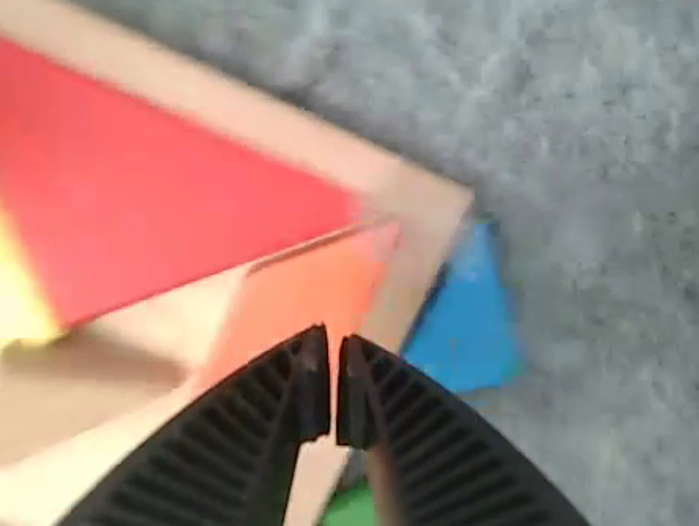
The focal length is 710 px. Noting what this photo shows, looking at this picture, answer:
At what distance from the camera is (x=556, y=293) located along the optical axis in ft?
0.508

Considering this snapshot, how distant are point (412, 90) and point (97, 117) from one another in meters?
0.061

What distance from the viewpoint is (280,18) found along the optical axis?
0.140 metres

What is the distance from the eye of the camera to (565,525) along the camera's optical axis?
3.36 inches

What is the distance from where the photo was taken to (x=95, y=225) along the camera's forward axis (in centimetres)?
14.0

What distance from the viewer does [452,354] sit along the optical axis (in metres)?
0.149

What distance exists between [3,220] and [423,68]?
8.7 centimetres

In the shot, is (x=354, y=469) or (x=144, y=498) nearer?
(x=144, y=498)

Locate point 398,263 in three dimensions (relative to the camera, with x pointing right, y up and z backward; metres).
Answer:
(0.010, 0.000, -0.143)

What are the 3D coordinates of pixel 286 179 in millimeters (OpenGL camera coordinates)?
(-12, 16, -138)

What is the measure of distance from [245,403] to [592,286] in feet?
0.279

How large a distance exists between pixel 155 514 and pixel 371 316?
68 millimetres

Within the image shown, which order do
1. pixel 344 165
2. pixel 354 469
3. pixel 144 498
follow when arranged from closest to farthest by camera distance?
pixel 144 498, pixel 344 165, pixel 354 469

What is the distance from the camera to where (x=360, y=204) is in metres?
0.140

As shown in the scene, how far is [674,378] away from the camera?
0.527 feet

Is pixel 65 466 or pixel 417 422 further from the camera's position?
pixel 65 466

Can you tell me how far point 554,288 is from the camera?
6.09 inches

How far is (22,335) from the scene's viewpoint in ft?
0.480

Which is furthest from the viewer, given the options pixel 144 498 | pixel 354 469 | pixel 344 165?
pixel 354 469

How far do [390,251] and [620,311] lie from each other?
0.055 meters

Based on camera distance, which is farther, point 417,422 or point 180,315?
point 180,315

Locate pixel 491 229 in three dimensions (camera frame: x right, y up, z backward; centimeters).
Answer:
(3.0, 0.7, -15.1)
